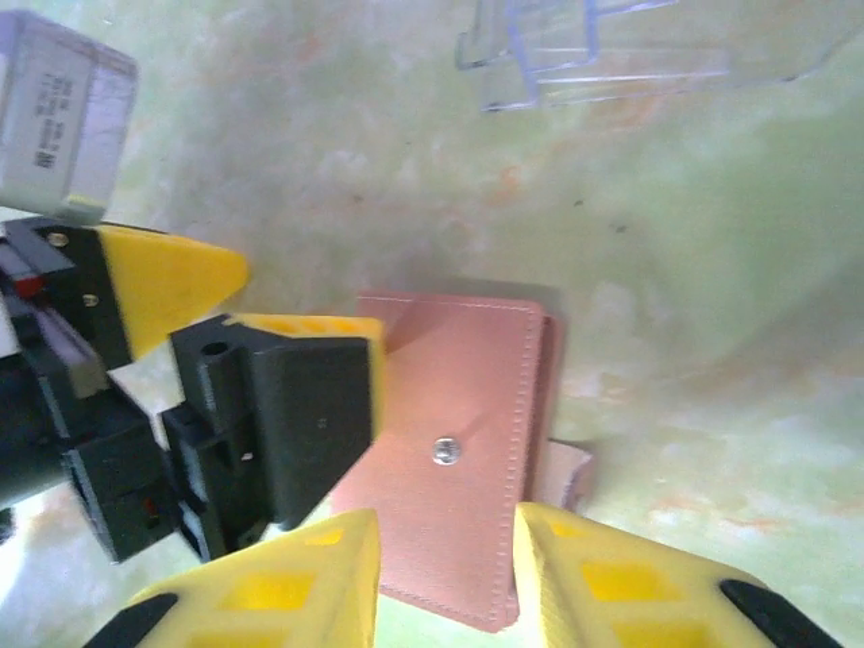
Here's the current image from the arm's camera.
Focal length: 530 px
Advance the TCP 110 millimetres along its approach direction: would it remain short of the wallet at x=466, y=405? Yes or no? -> No
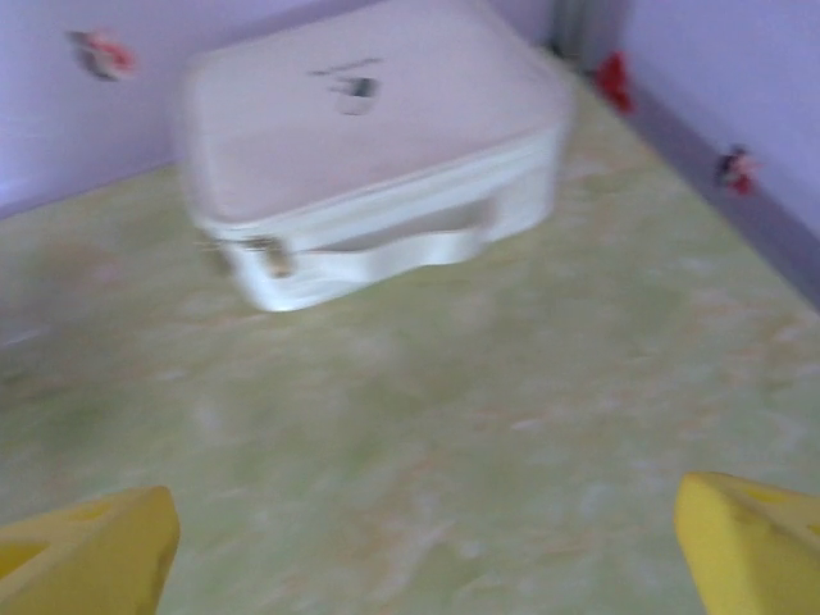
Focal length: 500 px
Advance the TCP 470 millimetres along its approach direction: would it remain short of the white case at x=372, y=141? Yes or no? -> No
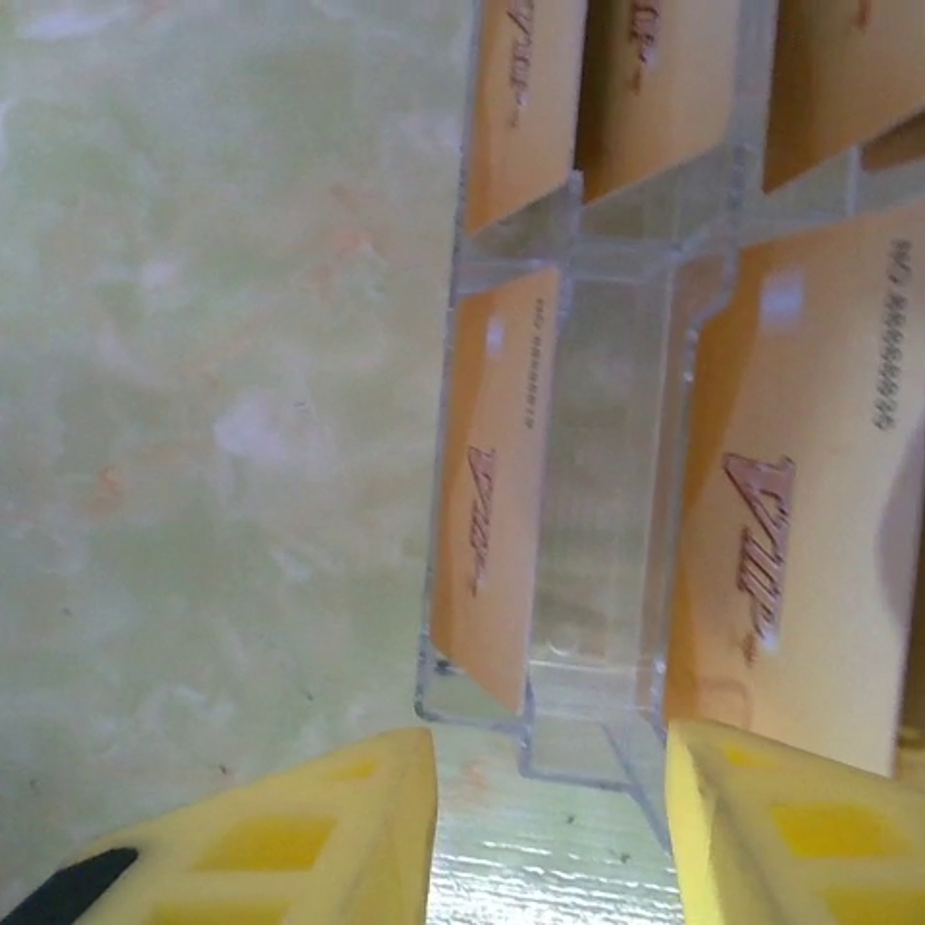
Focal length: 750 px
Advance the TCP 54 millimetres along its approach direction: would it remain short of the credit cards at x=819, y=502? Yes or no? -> No
